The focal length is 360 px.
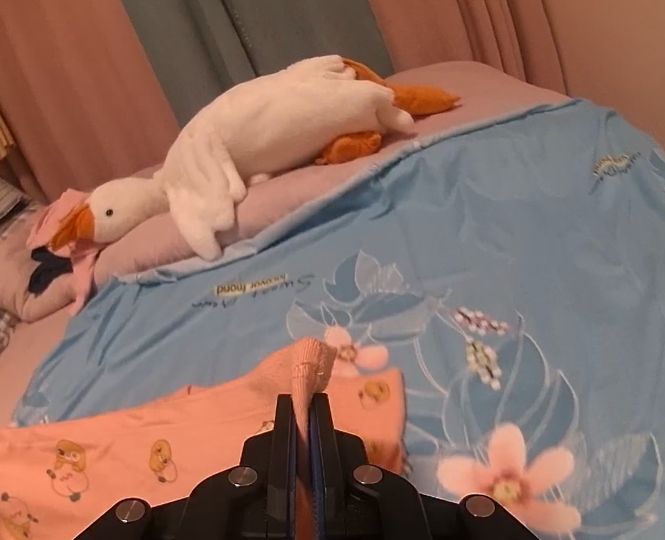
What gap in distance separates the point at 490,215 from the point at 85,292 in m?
0.804

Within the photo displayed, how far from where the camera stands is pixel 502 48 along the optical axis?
1.078m

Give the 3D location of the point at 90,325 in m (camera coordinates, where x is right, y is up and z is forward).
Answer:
(-0.456, -0.094, 0.578)

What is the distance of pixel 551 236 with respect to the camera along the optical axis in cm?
39.1

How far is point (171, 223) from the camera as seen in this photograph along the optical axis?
2.162 ft

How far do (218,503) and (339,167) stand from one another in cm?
57.4

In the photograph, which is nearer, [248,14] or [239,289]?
[239,289]

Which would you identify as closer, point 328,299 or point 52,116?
point 328,299

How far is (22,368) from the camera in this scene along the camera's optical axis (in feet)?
1.848

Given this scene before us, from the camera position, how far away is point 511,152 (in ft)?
1.662

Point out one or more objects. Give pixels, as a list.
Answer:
- garment [112,462]

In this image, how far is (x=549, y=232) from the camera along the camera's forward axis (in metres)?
0.397

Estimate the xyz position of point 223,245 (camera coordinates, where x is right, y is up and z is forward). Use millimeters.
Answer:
(-187, 45, 614)

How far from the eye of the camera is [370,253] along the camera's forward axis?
487mm

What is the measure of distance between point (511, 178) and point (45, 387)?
0.819m

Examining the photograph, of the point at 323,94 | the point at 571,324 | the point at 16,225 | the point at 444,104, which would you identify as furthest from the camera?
the point at 16,225

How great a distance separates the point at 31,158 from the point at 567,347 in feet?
6.443

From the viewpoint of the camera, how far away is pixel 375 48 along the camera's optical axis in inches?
45.04
